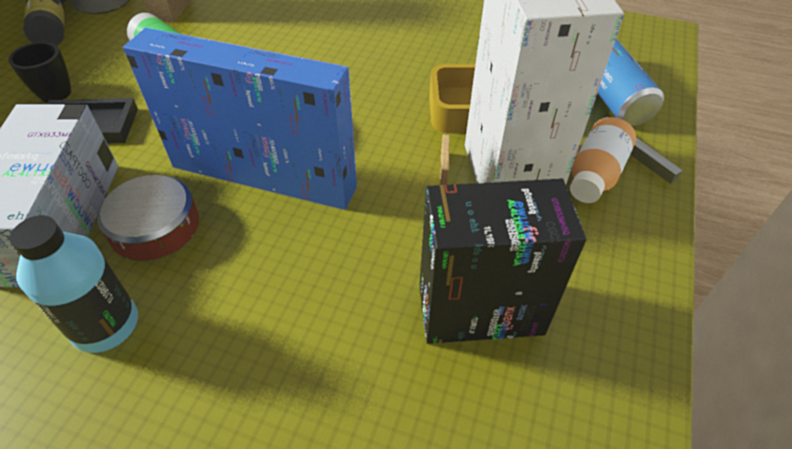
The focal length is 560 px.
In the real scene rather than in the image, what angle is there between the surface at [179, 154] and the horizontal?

90°

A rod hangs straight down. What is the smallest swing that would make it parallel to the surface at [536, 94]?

0°

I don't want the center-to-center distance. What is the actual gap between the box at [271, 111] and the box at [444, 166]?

9 cm

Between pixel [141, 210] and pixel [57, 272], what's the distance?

13 cm

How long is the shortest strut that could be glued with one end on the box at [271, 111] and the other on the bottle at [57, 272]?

16 cm

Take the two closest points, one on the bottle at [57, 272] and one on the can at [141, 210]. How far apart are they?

4 cm

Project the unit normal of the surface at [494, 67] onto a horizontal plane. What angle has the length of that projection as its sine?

90°

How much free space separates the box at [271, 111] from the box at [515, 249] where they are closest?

12 cm

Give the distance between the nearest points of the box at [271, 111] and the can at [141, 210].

4 cm

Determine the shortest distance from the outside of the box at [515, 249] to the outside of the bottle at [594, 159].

11 cm

